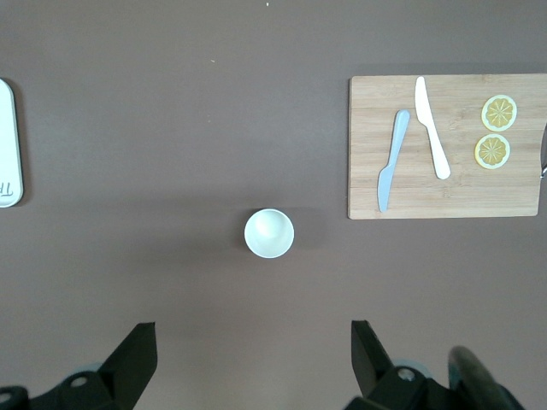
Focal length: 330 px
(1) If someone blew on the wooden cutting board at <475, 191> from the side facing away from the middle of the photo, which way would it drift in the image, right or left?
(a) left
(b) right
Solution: (a) left
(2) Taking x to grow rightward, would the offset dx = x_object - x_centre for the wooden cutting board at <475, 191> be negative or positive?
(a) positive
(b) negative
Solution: (a) positive
